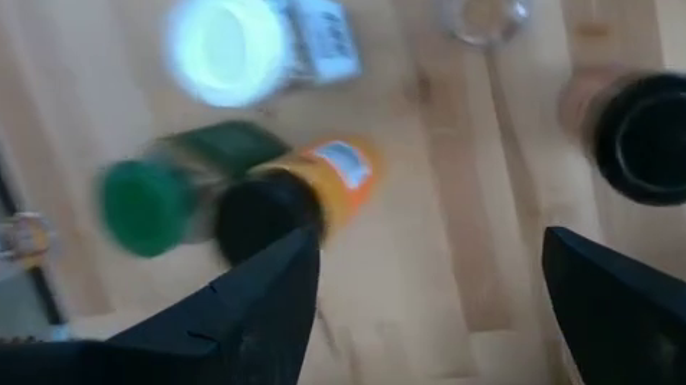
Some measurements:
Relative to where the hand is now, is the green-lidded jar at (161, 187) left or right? left
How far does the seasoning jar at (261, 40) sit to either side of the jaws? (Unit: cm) 5.9 centimeters left
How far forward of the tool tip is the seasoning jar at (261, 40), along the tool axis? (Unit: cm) 8.4 centimeters
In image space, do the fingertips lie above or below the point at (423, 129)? below
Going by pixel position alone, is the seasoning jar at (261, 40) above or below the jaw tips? above
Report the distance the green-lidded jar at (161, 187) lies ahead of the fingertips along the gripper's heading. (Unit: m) 0.084 meters
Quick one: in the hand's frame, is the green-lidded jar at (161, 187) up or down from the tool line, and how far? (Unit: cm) 2.2 centimeters down
